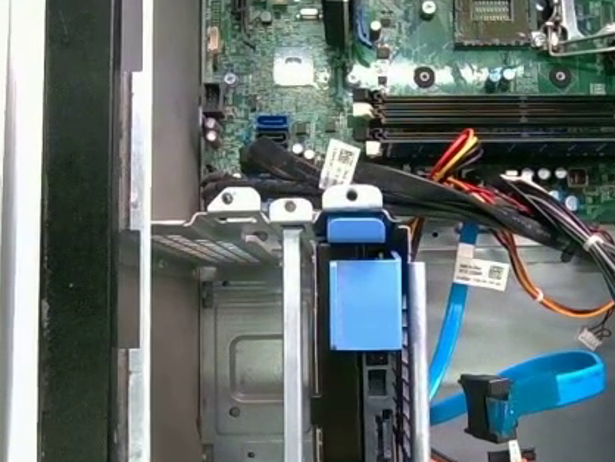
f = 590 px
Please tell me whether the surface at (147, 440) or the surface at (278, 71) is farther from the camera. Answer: the surface at (278, 71)
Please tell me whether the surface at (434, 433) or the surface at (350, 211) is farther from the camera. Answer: the surface at (434, 433)
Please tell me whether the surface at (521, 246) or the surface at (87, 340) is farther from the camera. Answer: the surface at (521, 246)
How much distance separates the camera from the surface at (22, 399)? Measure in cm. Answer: 32.6 centimetres
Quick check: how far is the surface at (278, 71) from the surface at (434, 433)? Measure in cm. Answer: 21.5 centimetres
